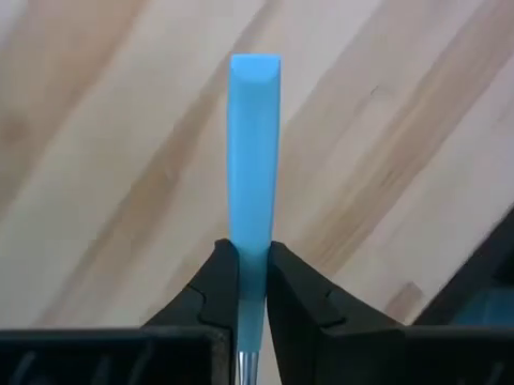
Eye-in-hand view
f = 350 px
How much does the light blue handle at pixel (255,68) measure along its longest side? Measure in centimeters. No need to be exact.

9

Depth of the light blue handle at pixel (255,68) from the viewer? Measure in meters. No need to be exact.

0.09

